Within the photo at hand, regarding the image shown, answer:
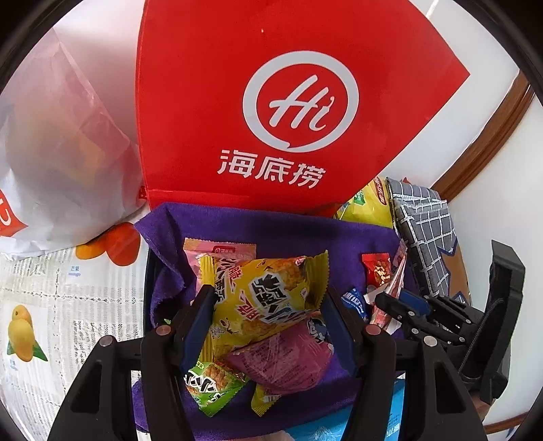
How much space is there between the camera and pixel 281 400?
0.149m

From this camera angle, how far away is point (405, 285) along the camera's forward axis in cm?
24.7

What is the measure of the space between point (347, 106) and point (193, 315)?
16.1 cm

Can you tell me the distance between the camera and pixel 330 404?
0.461 ft

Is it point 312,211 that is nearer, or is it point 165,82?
point 165,82

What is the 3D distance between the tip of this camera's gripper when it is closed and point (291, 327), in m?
0.032

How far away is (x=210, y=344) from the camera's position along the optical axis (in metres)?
0.108

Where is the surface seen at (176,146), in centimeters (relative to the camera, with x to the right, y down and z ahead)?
(-6.7, -6.7, 13.4)

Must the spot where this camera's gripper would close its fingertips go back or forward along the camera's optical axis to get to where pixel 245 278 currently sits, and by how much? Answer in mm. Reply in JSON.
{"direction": "back", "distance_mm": 29}

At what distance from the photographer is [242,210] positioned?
0.204 metres

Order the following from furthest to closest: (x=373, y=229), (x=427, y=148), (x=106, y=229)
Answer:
(x=427, y=148), (x=373, y=229), (x=106, y=229)

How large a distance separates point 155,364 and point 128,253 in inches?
6.56

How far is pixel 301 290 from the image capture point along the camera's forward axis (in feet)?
0.325

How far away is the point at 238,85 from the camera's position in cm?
10.3

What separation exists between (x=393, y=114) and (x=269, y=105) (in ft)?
0.329

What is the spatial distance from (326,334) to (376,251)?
7.19 inches

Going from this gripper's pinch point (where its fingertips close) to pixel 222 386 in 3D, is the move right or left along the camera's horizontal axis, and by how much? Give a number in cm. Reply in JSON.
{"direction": "left", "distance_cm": 2.8}

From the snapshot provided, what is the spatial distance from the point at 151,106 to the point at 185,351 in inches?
5.40

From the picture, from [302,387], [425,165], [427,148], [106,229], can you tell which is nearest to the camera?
[302,387]

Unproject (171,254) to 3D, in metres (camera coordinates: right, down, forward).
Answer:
(-0.084, 0.017, 0.170)

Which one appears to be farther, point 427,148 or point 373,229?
point 427,148

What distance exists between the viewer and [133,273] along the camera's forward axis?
0.561 ft

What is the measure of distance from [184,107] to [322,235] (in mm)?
206

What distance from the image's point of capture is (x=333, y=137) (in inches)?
5.79

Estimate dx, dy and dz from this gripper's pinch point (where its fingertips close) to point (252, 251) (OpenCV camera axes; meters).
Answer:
(-0.015, -0.019, 0.073)

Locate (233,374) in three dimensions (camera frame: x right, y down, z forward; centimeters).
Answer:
(-2.1, 8.4, 10.5)

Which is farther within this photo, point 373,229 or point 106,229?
point 373,229
